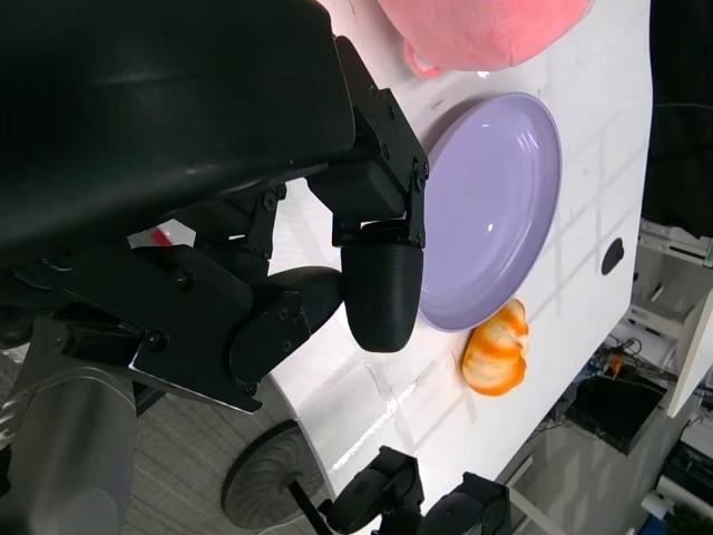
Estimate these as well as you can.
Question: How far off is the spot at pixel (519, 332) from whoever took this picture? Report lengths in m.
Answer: 0.471 m.

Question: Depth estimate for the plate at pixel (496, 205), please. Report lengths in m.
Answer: 0.400 m.

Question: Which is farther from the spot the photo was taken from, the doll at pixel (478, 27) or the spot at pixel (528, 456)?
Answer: The spot at pixel (528, 456).

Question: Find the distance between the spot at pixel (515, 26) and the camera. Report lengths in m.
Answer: 0.214 m.

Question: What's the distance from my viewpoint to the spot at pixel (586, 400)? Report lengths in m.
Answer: 2.365 m.

